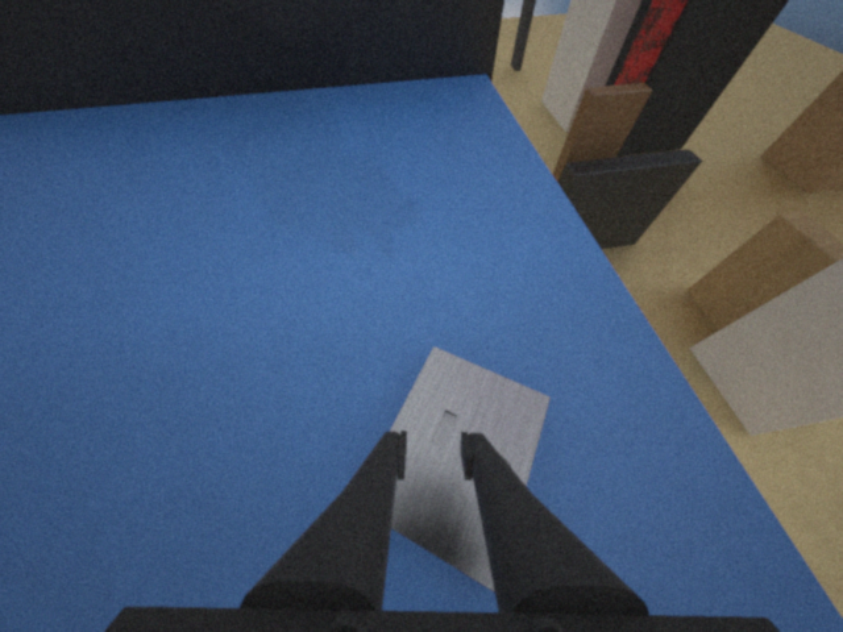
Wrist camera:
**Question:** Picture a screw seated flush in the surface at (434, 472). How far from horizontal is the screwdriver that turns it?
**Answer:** 90 degrees

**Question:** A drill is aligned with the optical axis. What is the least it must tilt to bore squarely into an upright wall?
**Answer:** 58 degrees

